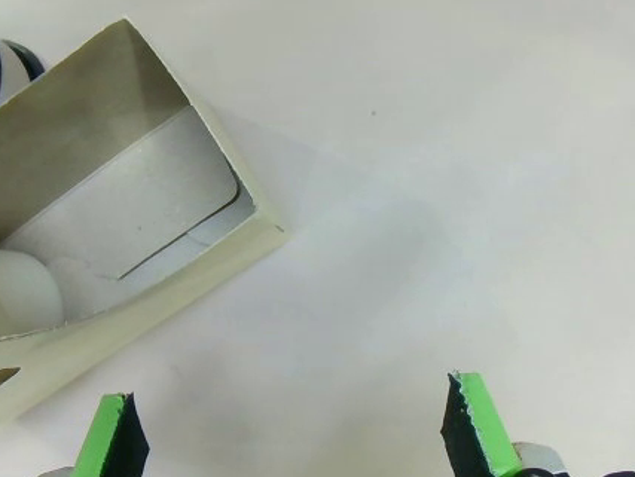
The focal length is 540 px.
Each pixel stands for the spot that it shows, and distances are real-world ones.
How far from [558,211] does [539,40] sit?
8.7 cm

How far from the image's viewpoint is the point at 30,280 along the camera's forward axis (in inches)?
8.76

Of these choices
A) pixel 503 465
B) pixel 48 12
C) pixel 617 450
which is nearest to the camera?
pixel 503 465

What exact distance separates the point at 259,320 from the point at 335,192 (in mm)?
67

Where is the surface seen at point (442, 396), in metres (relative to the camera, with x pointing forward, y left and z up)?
(0.230, -0.056, -0.070)

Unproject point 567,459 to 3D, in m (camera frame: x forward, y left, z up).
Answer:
(0.220, -0.119, -0.102)

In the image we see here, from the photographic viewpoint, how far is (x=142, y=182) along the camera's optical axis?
25.2 cm

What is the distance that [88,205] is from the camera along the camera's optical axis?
25.3 centimetres

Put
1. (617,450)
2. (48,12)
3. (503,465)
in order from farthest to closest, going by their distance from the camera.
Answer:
(48,12) > (617,450) > (503,465)

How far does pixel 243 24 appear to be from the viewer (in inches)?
10.12

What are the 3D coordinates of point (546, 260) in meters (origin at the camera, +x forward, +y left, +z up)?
(0.233, -0.105, -0.010)

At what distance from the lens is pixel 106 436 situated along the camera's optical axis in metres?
0.11

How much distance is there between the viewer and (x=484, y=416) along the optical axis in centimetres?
11.5

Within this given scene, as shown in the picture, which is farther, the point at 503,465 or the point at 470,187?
the point at 470,187

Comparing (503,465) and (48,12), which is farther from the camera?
(48,12)

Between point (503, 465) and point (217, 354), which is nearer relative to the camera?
point (503, 465)

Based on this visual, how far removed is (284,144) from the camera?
24.8 cm

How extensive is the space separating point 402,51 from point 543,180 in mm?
91

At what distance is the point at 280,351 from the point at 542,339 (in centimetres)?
12.0

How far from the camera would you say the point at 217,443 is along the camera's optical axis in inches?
9.26

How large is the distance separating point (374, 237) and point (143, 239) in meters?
0.11

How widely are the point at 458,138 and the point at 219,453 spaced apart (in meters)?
0.18

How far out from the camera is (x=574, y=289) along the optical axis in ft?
0.76
